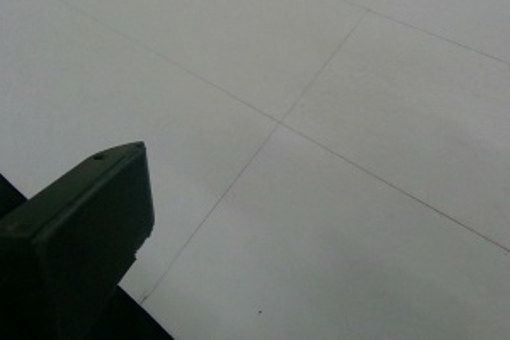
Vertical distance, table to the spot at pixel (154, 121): 0.000 m
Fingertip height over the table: 0.069 m
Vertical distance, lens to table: 0.173 m
